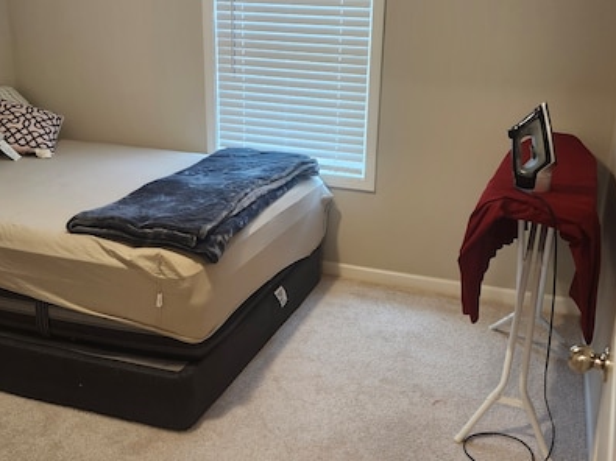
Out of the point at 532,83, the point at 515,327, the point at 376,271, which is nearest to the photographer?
the point at 515,327

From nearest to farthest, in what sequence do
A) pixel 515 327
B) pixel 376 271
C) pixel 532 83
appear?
pixel 515 327 < pixel 532 83 < pixel 376 271

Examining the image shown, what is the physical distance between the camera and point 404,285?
3.58 metres

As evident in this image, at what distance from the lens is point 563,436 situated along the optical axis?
237 cm

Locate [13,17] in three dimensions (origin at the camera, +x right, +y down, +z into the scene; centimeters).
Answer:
(-163, -118, 388)

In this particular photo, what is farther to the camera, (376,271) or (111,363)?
(376,271)

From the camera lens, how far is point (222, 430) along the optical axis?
2384 mm

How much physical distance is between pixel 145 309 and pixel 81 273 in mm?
258

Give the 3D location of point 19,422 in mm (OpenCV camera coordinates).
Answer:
(-990, 661, 2407)

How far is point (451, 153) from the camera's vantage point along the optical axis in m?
3.29

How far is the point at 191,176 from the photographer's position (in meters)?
2.96

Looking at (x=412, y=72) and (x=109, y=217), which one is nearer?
(x=109, y=217)

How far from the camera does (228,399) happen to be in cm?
256

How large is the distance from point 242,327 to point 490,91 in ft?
5.09

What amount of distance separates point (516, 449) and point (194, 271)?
1222 mm

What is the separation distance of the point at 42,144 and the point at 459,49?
6.97ft

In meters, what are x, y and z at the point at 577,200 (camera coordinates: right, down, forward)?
(0.79, -0.09, 2.01)

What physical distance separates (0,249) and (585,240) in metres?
1.91

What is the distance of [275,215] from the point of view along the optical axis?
2814mm

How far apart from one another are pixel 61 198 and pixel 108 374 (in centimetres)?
79

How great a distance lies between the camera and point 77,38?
12.3 ft

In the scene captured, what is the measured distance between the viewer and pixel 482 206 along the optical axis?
201 centimetres

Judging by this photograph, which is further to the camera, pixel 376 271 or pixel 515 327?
pixel 376 271
